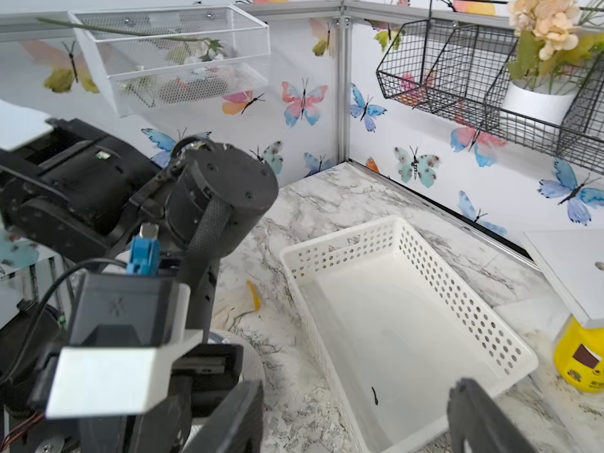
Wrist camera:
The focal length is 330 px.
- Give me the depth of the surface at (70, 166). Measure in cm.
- That's 21.8 cm.
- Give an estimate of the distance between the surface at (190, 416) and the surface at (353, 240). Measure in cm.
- I'd say 45.9 cm.
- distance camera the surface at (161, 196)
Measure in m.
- The depth is 0.245 m.
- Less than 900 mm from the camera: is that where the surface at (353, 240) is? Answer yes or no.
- Yes
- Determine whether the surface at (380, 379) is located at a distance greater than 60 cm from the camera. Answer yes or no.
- No
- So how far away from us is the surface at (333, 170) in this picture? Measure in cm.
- Roughly 93.3 cm.
